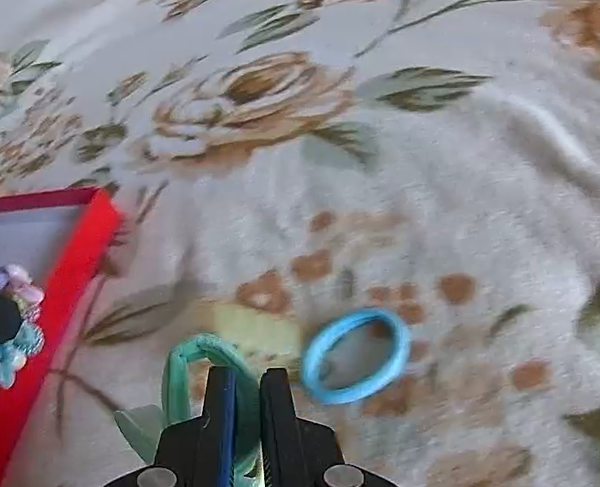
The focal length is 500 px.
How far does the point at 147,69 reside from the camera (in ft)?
1.330

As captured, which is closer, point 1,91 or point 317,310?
point 317,310

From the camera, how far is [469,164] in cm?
22.0

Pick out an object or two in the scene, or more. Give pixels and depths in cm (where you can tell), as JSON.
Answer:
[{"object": "box", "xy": [65, 301], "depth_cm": 25.7}, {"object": "green ring", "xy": [196, 349]}, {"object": "blue ring", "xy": [354, 349]}]

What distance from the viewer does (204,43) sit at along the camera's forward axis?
1.289ft

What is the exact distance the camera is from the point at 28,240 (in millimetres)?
312

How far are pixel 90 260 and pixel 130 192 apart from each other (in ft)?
0.185

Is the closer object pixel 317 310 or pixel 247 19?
pixel 317 310

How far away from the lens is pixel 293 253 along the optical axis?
22.9 cm

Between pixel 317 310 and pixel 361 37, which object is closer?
pixel 317 310

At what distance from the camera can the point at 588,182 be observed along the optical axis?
189 mm

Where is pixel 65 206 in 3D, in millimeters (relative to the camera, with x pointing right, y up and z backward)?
(-158, 26, -313)

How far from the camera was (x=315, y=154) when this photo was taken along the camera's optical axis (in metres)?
0.261

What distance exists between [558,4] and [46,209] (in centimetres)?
37.9

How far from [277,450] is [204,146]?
9.69 inches

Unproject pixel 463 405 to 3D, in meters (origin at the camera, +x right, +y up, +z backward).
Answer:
(0.056, -0.054, -0.158)

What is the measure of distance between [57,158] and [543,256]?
366 mm

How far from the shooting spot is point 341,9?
1.149ft
